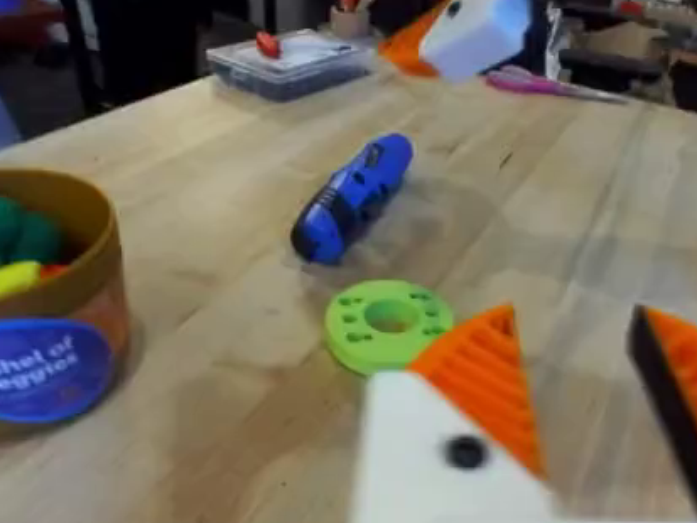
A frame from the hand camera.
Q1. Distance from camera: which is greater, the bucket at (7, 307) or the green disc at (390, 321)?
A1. The green disc lies farther out.

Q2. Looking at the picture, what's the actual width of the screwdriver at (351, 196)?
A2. 5.1 centimeters wide.

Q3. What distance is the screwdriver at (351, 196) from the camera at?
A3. 51.3 centimeters, roughly.

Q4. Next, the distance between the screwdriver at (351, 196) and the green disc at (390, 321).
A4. The distance is about 13.4 centimeters.

